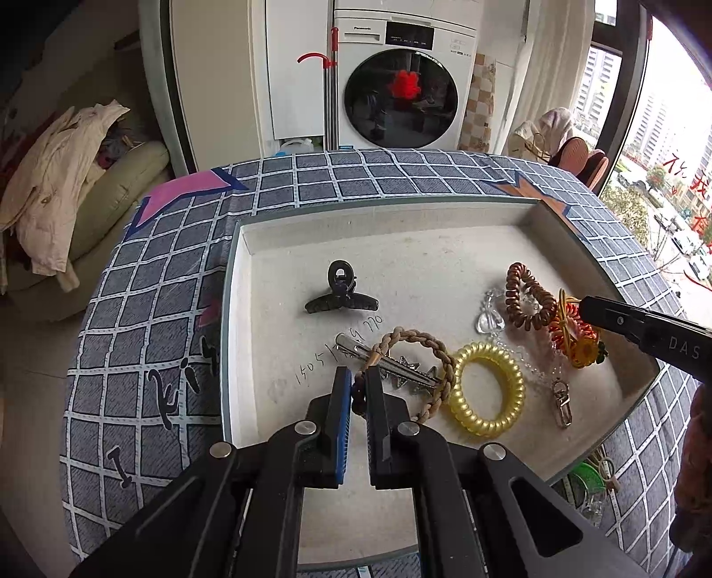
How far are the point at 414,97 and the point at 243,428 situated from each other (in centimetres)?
124.7

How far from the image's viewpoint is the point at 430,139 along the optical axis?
42.09 inches

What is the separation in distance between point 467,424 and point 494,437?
2.1 cm

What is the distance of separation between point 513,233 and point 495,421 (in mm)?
193

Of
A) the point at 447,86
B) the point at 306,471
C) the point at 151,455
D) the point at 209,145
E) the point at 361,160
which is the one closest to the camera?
the point at 306,471

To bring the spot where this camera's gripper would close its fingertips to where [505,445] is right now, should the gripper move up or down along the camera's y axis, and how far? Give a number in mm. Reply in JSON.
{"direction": "down", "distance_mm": 45}

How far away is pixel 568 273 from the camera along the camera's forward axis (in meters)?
0.208

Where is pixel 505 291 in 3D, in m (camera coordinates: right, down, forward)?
(0.111, -0.009, 0.188)

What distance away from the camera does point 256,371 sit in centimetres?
14.9

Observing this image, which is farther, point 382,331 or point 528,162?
point 528,162

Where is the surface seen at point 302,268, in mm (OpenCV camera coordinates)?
(-41, -26, 196)

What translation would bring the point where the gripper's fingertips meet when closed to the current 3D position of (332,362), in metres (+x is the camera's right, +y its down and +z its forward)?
(-0.015, -0.002, 0.023)

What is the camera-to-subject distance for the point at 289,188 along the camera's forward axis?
0.896ft

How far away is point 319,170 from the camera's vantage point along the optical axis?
0.976 ft

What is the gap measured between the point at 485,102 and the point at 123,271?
1.475 m

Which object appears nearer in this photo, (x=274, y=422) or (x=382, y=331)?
(x=274, y=422)

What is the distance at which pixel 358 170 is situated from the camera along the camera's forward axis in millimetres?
300

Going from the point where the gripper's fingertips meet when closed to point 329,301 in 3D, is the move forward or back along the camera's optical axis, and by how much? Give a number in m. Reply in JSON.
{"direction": "forward", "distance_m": 0.034}

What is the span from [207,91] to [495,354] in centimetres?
98.6

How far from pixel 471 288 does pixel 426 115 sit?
3.760ft

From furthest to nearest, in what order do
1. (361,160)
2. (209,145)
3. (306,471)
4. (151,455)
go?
(209,145) → (361,160) → (151,455) → (306,471)

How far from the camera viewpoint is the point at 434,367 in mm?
145

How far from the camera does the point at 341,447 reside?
70mm

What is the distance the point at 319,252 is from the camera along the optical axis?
20.6cm

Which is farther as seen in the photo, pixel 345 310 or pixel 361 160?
pixel 361 160

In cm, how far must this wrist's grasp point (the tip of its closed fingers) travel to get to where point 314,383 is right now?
3.0

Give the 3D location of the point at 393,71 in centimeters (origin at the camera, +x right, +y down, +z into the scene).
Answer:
(13.7, -93.0, 79.7)
